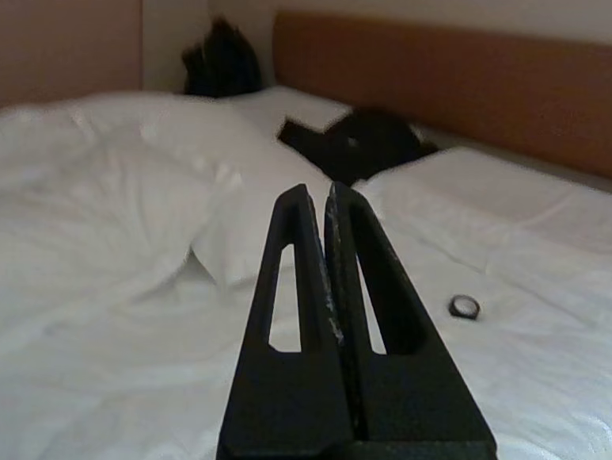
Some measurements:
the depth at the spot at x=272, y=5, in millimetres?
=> Maybe 2048 millimetres.
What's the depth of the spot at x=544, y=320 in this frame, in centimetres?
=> Approximately 95.4 centimetres.
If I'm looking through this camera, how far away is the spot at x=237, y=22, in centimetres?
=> It's roughly 225.6 centimetres from the lens.
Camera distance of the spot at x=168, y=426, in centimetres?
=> Approximately 71.9 centimetres.
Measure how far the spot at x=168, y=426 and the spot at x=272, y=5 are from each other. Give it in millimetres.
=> Looks like 1780 millimetres.
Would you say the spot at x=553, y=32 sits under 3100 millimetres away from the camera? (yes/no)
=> yes
